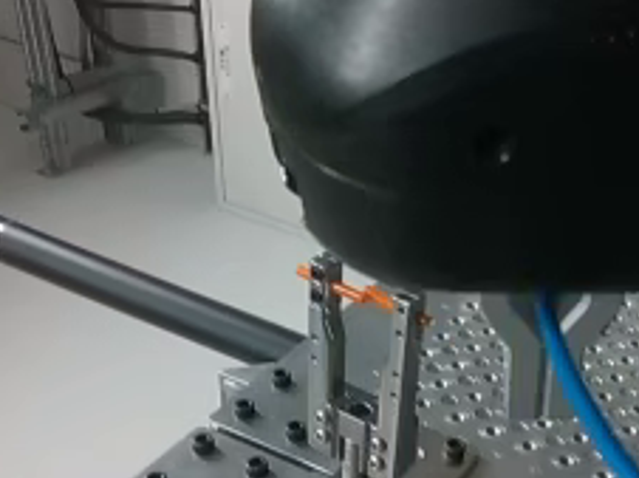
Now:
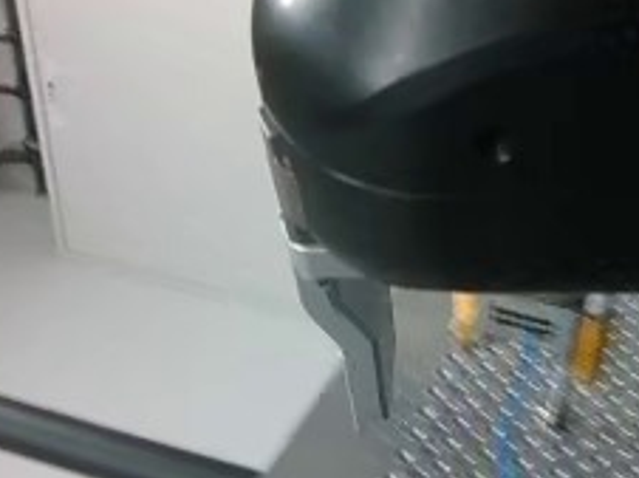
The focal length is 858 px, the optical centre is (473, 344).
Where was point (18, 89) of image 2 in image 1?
[196, 55]
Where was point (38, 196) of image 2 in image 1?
[205, 154]
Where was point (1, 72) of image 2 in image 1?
[183, 39]
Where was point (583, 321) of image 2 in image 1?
hidden
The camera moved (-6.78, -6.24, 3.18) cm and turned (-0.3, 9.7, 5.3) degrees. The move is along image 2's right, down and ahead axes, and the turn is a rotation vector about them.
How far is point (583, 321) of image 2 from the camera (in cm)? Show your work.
Same point in image 1: hidden, so can't triangulate
Depth by eye ≈ 35.0 cm
